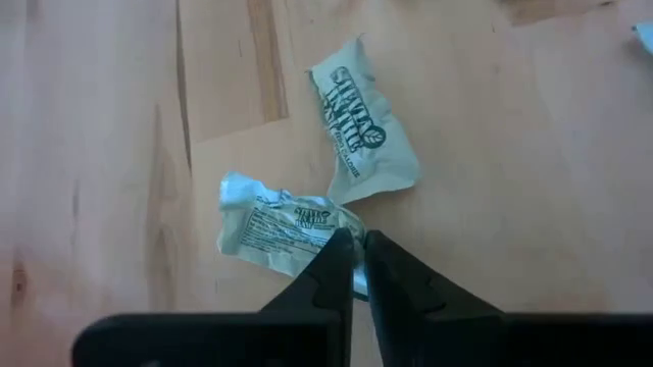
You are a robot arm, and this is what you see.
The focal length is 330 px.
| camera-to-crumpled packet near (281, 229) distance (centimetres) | 11 |
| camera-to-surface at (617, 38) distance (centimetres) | 11 |
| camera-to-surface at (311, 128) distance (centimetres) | 13 |
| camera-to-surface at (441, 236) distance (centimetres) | 11 |
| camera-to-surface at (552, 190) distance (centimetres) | 10 |
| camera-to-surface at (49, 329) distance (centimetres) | 13 |
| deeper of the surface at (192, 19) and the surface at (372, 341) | surface at (192, 19) |
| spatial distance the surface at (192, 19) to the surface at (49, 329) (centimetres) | 14 |
